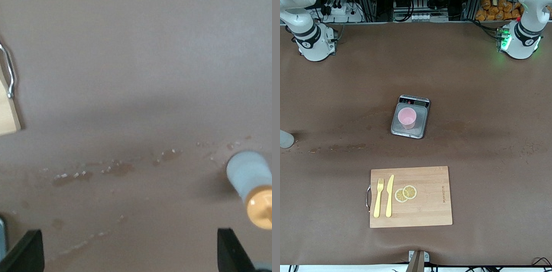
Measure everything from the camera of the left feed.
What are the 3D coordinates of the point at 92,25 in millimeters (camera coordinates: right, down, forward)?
(-75, -193, 513)

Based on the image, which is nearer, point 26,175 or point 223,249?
point 223,249

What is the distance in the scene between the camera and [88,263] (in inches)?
24.28

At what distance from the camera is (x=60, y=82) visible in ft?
1.788

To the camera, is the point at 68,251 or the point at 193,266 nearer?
the point at 193,266

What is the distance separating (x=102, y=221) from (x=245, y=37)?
0.427 metres

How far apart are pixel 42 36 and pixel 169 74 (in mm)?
240

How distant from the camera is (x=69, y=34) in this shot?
52.4cm

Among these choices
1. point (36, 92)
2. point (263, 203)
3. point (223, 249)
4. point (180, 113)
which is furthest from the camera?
point (36, 92)

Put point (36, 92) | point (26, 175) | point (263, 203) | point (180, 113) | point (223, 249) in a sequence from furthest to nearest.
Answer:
point (26, 175)
point (36, 92)
point (180, 113)
point (263, 203)
point (223, 249)

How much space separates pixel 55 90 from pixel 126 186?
222mm

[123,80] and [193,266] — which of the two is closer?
[123,80]

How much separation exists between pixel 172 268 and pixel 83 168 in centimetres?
26.3

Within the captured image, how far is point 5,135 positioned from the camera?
1.927 ft

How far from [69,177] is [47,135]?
0.302 feet

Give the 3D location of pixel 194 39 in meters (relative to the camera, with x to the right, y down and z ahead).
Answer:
(0.099, -0.163, 0.488)

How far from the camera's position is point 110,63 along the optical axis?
522mm

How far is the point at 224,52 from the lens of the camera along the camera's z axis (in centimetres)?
48.3

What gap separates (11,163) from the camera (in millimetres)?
599

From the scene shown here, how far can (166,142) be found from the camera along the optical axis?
20.97 inches

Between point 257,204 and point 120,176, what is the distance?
0.884 ft

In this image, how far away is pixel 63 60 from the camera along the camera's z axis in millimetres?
536

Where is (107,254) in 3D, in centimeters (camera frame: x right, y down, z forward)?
(-5.5, 23.8, 60.4)
